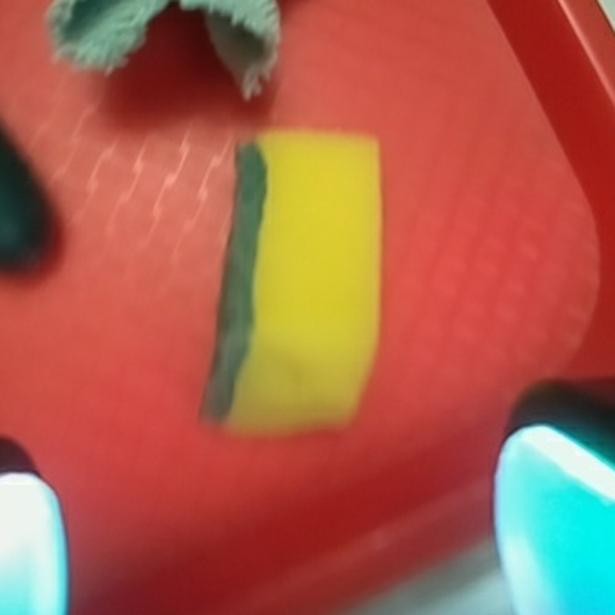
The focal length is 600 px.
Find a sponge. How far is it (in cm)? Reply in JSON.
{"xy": [304, 252], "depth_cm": 10.8}
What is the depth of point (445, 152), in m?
0.15
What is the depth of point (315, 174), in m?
0.12
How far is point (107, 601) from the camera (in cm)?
12.4
